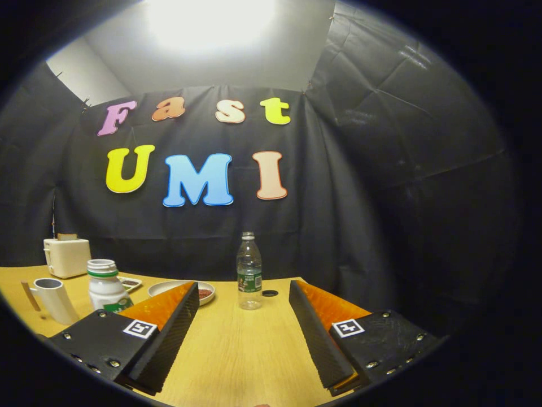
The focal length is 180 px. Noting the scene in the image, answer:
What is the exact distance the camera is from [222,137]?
0.88m

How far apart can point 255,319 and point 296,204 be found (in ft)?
2.17

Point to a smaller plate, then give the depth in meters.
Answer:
[130,282], 0.443 meters

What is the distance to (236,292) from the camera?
1.626ft

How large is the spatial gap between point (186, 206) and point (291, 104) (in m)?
0.92

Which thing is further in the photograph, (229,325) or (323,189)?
(323,189)

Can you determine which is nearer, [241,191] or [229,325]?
[229,325]

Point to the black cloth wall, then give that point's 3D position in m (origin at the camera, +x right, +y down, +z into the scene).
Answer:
(333, 226), at (0.301, 0.122, 0.847)

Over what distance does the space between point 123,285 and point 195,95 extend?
1.19 meters

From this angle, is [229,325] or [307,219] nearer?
[229,325]

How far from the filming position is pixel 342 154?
2.732 ft

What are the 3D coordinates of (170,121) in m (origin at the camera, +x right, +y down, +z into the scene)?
(-0.547, -0.542, 0.837)

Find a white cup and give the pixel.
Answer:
[53, 299]

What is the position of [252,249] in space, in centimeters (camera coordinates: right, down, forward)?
(-4.1, 12.1, 41.2)

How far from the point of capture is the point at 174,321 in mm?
74

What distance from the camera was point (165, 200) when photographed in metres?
0.76

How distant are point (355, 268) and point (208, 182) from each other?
2.628 ft

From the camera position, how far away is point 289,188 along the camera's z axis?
0.91 metres

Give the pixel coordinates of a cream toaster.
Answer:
(66,256)

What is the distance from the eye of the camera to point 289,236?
2.845ft

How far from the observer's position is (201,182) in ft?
2.67

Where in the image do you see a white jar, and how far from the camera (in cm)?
[105, 285], 11.3 cm
